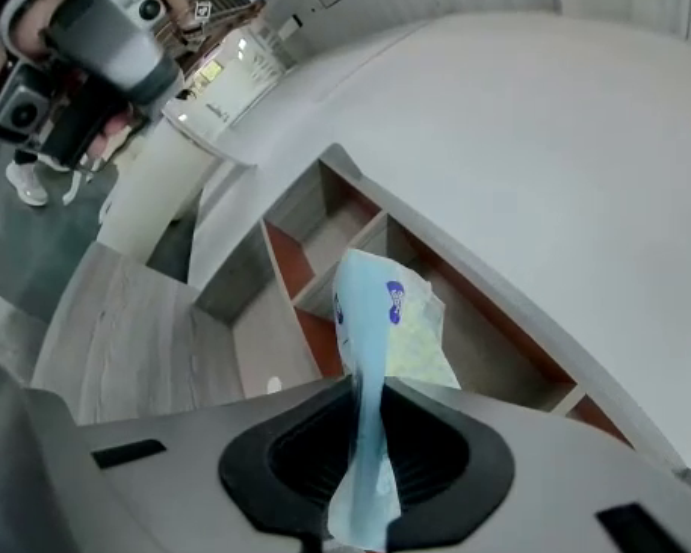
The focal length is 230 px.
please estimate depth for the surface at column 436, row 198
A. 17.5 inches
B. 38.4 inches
A
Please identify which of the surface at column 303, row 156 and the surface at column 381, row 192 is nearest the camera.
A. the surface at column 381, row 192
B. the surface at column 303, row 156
A
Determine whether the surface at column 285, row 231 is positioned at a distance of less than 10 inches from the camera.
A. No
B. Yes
A
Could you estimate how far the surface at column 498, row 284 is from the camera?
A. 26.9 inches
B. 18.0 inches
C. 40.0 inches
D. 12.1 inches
D
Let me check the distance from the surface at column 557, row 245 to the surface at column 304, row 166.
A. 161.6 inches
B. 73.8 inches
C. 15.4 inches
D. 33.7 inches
D
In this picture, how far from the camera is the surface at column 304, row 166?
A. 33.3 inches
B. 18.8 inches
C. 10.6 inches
A
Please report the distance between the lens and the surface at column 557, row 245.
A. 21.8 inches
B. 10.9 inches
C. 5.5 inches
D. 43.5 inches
B
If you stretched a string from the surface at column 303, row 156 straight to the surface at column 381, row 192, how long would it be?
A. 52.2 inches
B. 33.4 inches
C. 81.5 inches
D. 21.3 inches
D
